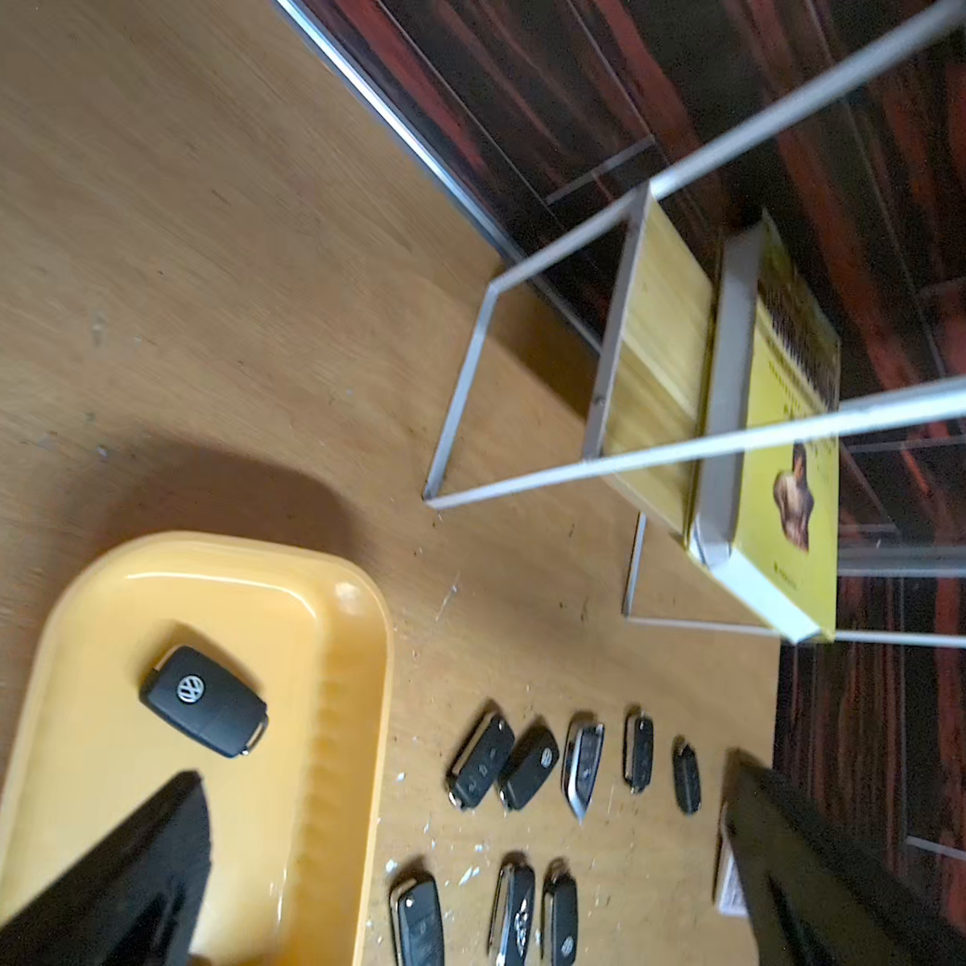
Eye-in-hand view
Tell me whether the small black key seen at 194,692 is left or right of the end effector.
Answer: left
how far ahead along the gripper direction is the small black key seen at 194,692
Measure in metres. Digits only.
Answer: 0.150
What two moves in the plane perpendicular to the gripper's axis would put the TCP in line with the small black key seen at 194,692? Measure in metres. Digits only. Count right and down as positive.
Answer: -0.144, 0.134
